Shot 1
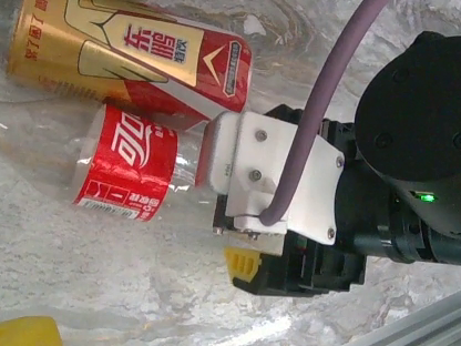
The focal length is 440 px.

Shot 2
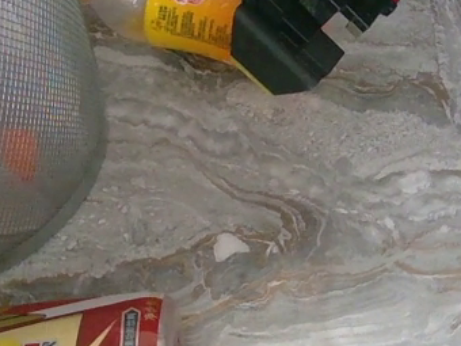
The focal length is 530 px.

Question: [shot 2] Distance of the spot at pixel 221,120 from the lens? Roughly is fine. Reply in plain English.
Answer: The spot at pixel 221,120 sits about 38 cm away.

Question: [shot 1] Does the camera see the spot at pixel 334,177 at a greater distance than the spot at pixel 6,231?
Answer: no

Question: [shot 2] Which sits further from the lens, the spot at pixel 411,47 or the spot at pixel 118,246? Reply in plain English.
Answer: The spot at pixel 411,47 is further.

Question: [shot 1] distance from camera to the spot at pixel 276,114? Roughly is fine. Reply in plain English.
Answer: Depth: 28 cm.

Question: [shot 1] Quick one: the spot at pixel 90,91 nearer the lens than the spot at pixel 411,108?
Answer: no

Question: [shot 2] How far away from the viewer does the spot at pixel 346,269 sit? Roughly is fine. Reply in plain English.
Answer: I'd estimate 32 cm.

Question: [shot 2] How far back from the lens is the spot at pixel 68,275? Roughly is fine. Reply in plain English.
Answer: I'd estimate 33 cm.

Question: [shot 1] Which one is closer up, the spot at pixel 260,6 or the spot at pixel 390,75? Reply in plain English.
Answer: The spot at pixel 390,75 is closer.

